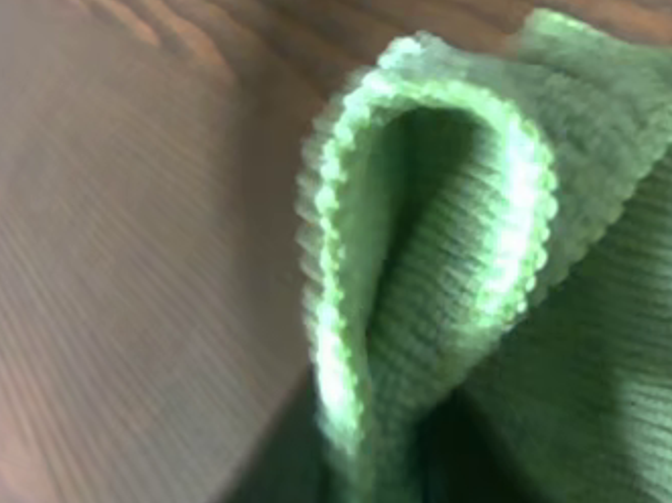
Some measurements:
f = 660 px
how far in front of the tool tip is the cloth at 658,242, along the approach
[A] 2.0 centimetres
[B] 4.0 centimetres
B
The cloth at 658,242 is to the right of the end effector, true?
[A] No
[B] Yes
B
